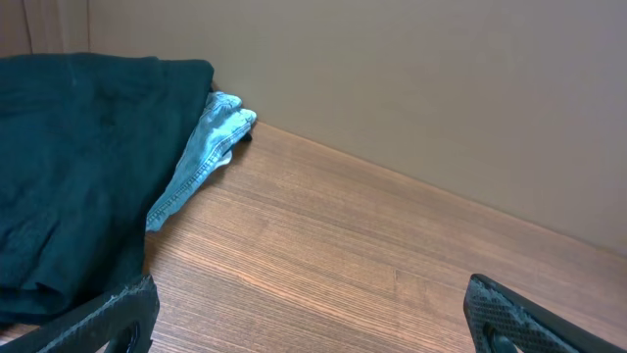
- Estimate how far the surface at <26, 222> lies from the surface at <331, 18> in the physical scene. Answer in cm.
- 47.0 centimetres
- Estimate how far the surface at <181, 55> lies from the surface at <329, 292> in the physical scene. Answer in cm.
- 51.3 centimetres
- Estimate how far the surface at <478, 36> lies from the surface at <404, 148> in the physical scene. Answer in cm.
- 21.5 centimetres
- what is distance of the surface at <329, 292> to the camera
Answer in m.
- 0.320 metres
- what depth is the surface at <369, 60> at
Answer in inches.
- 21.0 inches
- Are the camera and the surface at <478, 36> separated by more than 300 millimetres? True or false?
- true
